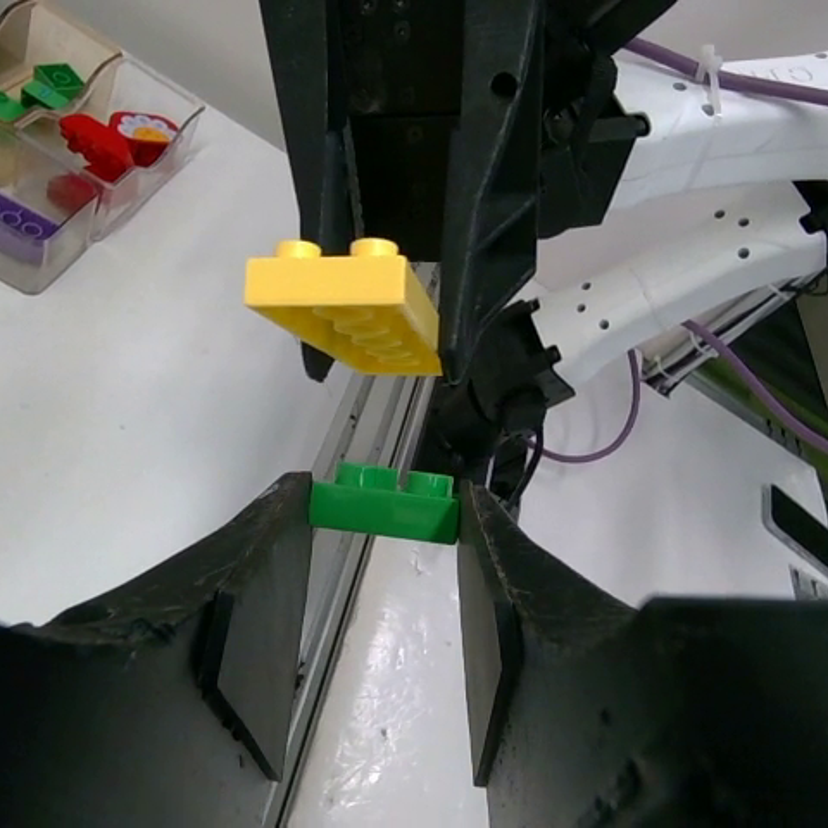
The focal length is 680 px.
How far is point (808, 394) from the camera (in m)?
3.264
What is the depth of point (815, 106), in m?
0.349
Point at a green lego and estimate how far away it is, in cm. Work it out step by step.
Position in the image: (363, 501)
Edge pixels: (381, 535), (390, 470)
Apparent size = sqrt((390 - 381)^2 + (535 - 470)^2) = 66 px
Actual size: about 1.5 cm
Depth = focal length * actual size / apparent size = 680 * 1.5 / 66 = 15.5 cm
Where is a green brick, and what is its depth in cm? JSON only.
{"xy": [56, 76], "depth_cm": 59.1}
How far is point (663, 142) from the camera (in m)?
0.332
